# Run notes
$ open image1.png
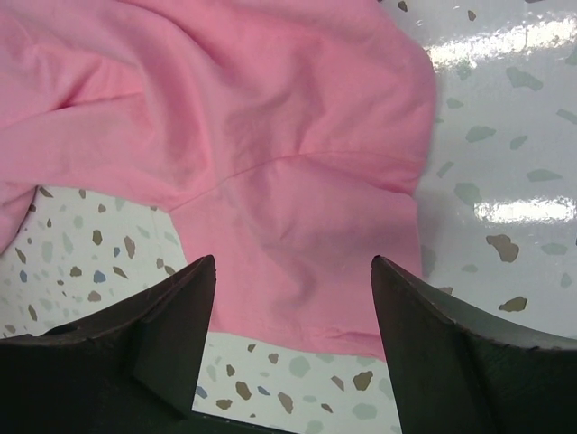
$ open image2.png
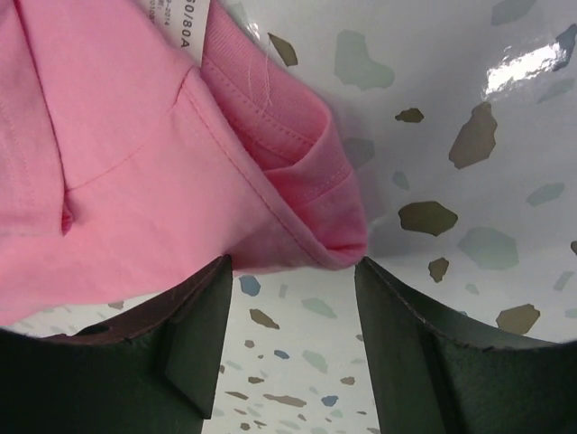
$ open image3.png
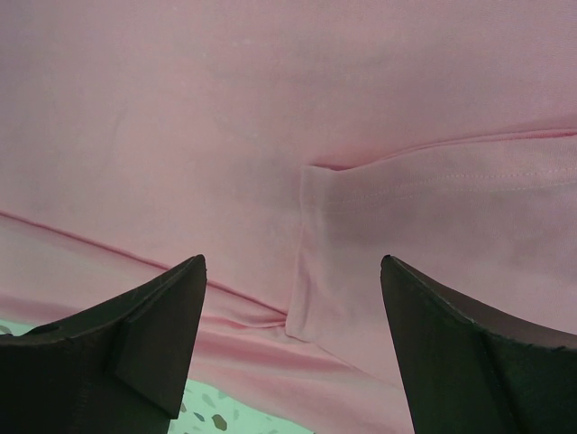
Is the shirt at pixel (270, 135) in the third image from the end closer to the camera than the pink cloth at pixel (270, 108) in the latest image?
No

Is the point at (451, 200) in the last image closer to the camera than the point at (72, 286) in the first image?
Yes

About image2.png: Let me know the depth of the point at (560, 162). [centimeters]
11.3 cm

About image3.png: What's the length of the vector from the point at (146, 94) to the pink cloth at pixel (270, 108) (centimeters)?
8.0 cm

